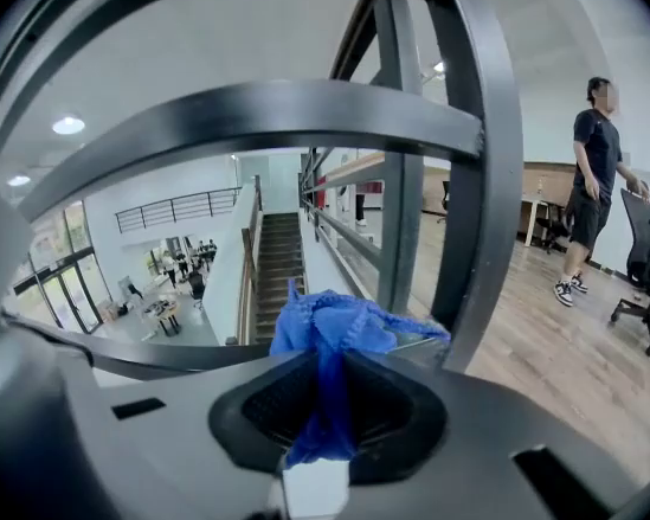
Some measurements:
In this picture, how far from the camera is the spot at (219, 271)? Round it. approximately 265 centimeters
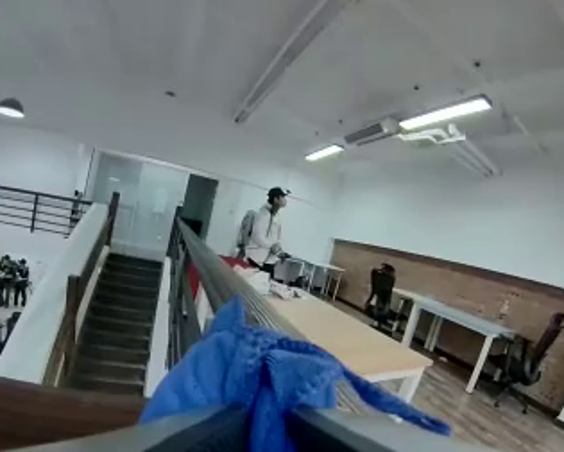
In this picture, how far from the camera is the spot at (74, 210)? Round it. approximately 509 centimeters
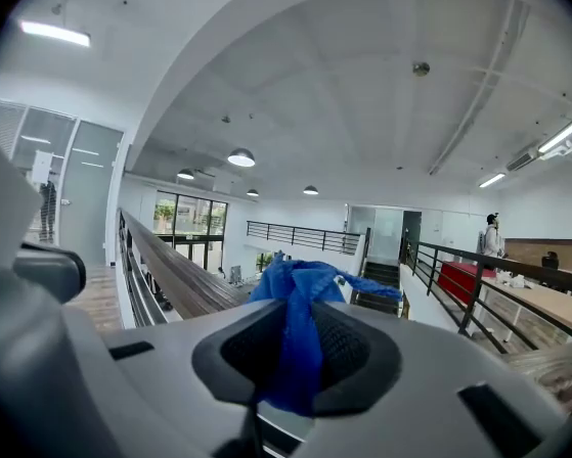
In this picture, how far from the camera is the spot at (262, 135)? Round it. approximately 396 centimeters
